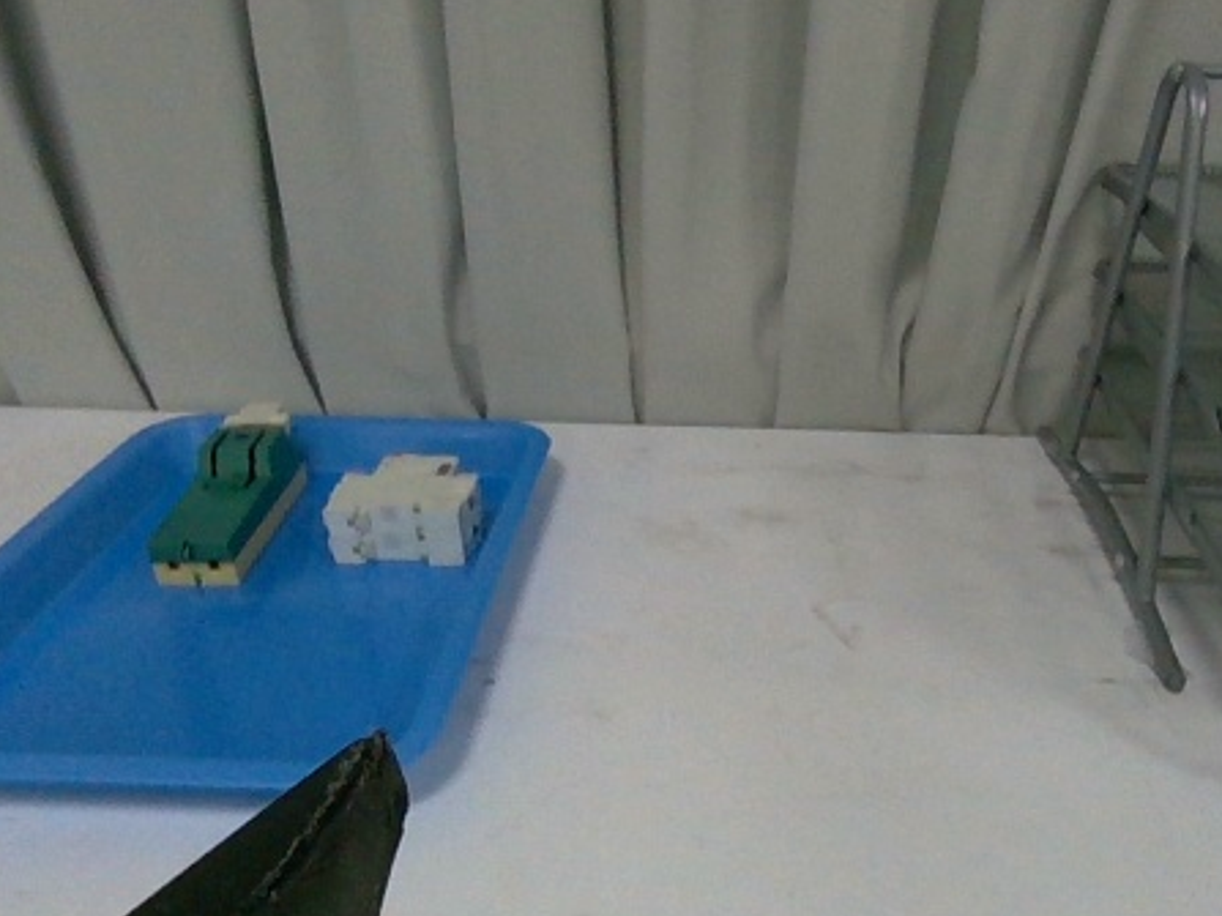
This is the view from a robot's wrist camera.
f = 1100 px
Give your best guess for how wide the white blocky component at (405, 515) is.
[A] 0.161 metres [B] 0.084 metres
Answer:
B
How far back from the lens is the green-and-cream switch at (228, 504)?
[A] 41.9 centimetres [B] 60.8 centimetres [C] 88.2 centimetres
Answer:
B
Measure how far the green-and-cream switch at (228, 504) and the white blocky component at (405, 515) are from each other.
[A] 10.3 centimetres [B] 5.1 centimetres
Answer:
A
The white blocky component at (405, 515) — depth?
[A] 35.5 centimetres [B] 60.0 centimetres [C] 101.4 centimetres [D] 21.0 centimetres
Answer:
B
